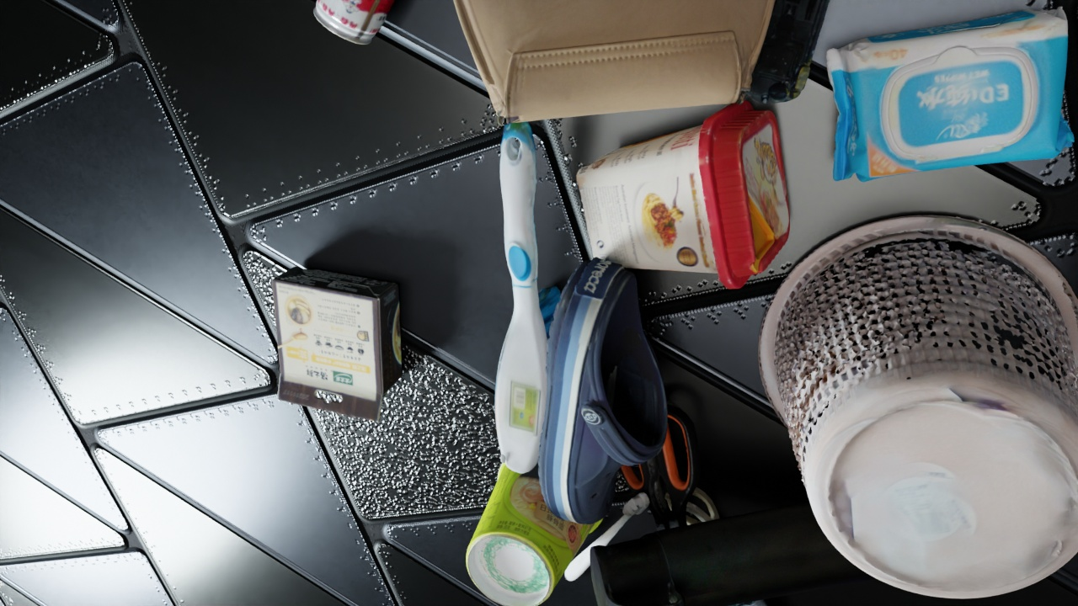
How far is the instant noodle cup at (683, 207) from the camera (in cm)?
55.8
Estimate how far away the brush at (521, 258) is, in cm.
62.5
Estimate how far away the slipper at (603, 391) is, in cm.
60.4
